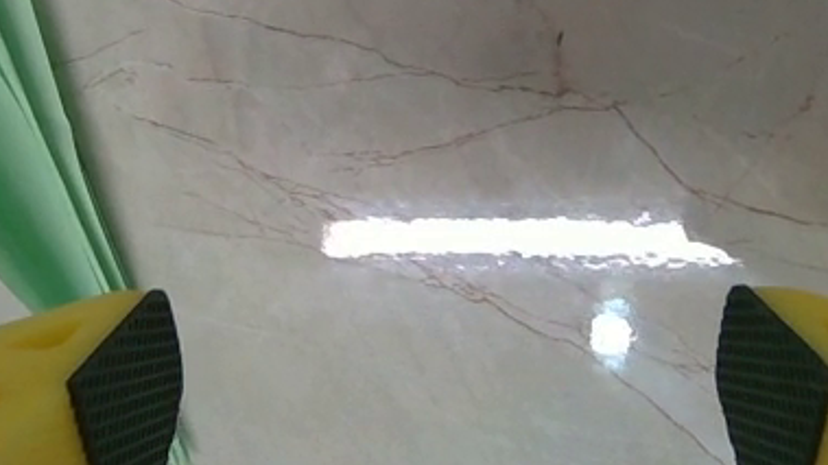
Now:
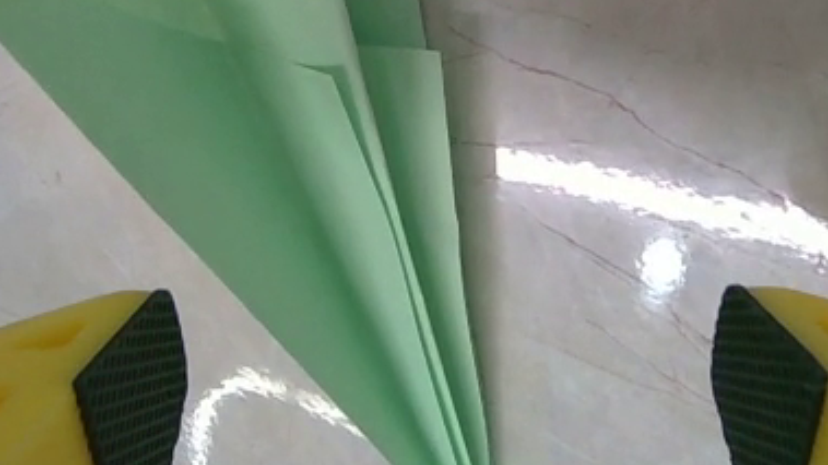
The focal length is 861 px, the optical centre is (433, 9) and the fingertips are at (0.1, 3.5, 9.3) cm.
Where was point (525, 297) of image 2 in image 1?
[138, 189]
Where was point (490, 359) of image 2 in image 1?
[127, 258]
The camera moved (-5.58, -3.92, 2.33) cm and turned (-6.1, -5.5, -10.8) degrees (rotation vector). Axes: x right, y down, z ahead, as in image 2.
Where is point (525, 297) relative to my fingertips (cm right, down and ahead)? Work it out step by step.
Match in image 1: (138, 189)
Lens distortion: small
With the camera's turn undone = (138, 189) rotated by (6.1, 5.5, 10.8) degrees = (212, 44)
Shift in x = 212 − 525 = -313 px
Pixels from centre = 212 − 433 = -221 px
Depth = (focal length × move right − pixels from centre × move ahead) ÷ shift = (861 × (-5.58) − (-221) × 2.33) ÷ (-313) = (-4804.38 − (-514.93)) ÷ (-313) = -4289.45 ÷ (-313) = 13.7 cm
Right of the camera = (x − centre x) × depth ÷ focal length = (525 − 433) × 13.7 ÷ 861 = 1.5 cm
Down from the camera = (y − centre y) × depth ÷ focal length = (297 − 9) × 13.7 ÷ 861 = 4.6 cm
From the fingertips = (right, down, depth) − fingertips = (1.5, 4.6, 13.7) − (0.1, 3.5, 9.3) = (1.4, 1.1, 4.4) cm
Would closing now pinch that exact spot? no
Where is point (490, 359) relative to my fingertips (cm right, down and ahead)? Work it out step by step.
Match in image 1: (127, 258)
Lens distortion: small
With the camera's turn undone = (127, 258) rotated by (6.1, 5.5, 10.8) degrees = (192, 105)
Shift in x = 192 − 490 = -298 px
Pixels from centre = 192 − 433 = -241 px
Depth = (focal length × move right − pixels from centre × move ahead) ÷ shift = (861 × (-5.58) − (-241) × 2.33) ÷ (-298) = (-4804.38 − (-561.53)) ÷ (-298) = -4242.85 ÷ (-298) = 14.2 cm
Right of the camera = (x − centre x) × depth ÷ focal length = (490 − 433) × 14.2 ÷ 861 = 0.9 cm
Down from the camera = (y − centre y) × depth ÷ focal length = (359 − 9) × 14.2 ÷ 861 = 5.8 cm
From the fingertips = (right, down, depth) − fingertips = (0.9, 5.8, 14.2) − (0.1, 3.5, 9.3) = (0.8, 2.3, 4.9) cm
Would closing now pinch that exact spot? no
